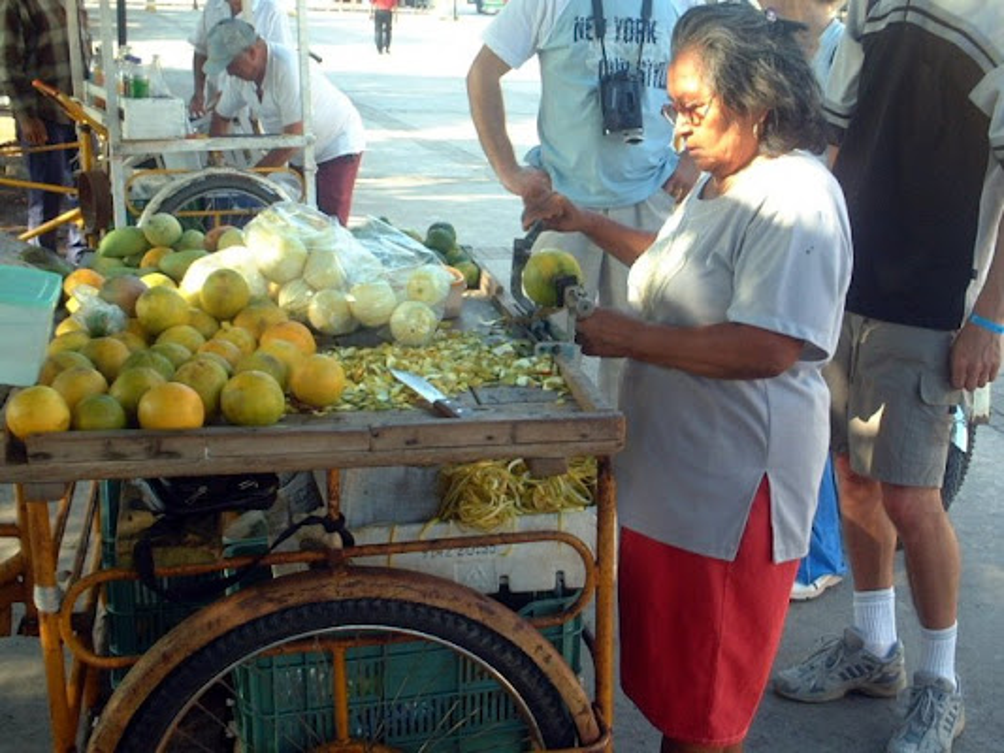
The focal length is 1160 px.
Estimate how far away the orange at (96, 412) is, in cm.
180.7
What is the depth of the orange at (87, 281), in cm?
246.9
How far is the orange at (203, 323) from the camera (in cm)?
224.2
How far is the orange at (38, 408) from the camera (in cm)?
175.8
